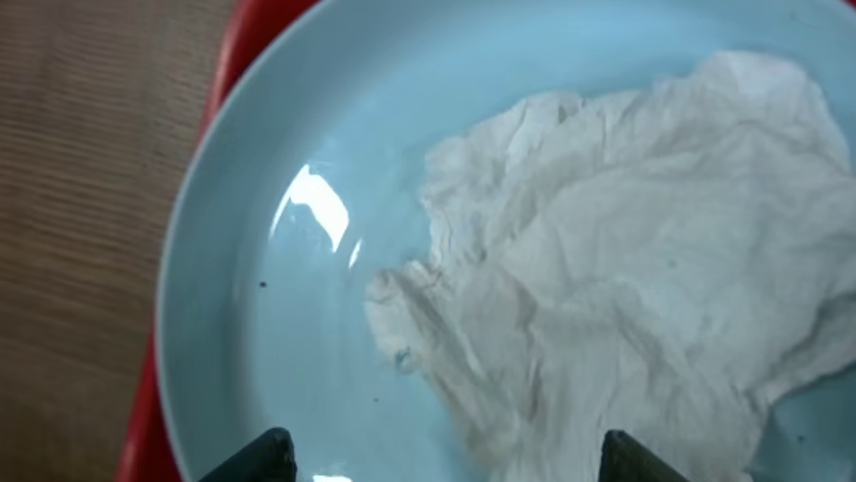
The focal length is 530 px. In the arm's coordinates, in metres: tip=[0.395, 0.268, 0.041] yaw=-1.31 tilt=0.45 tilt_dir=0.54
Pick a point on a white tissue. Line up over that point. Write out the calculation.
White tissue: pixel (652, 283)
Spot straight below the gripper: (466, 400)
Gap right in the picture ≈ 0.044 m
Gap up in the picture ≈ 0.030 m
Picture right, in the arm's axes = (cos(yaw), sin(yaw)) = (cos(-1.31), sin(-1.31)) = (0.258, -0.966)
Picture up, in the arm's axes = (-sin(yaw), cos(yaw)) = (0.966, 0.258)
Move = gap right × picture right + gap up × picture up = 0.044 × (0.258, -0.966) + 0.030 × (0.966, 0.258) = (0.040, -0.035) m
New position = tip + move = (0.395, 0.268) + (0.040, -0.035) = (0.435, 0.233) m
Distance to move = √(0.040² + (-0.035)²) = 0.053 m
Lined up already (within 0.02 m)? 0.053 ≥ 0.02, so no
